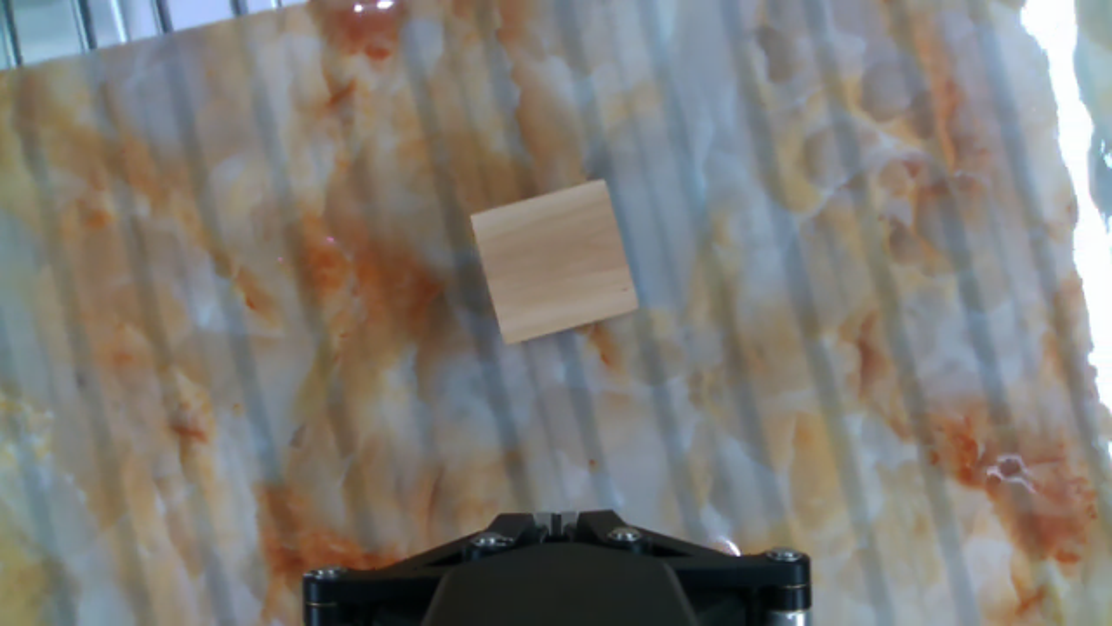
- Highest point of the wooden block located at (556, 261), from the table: 2.4 inches
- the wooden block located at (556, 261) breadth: 2.3 inches
